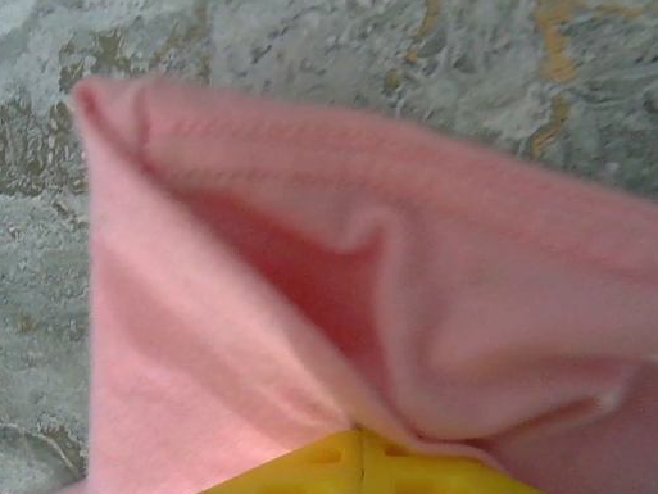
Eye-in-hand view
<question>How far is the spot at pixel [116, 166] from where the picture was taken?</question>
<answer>0.112 m</answer>
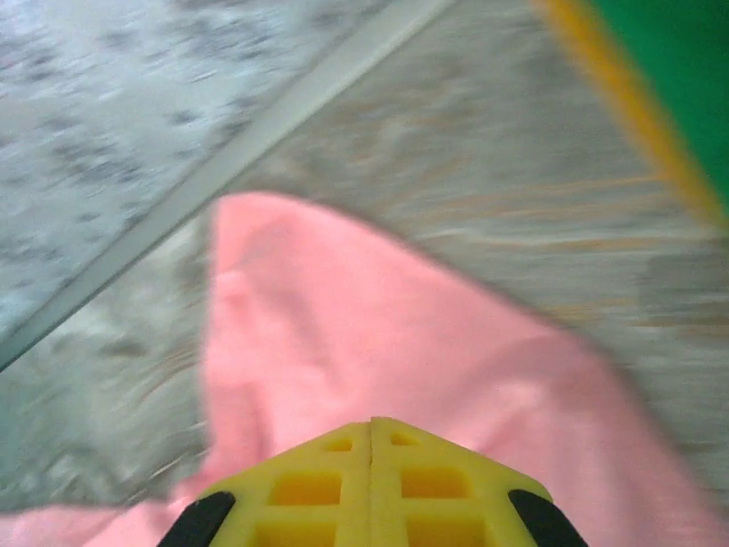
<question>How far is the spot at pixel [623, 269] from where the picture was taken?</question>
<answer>0.128 m</answer>
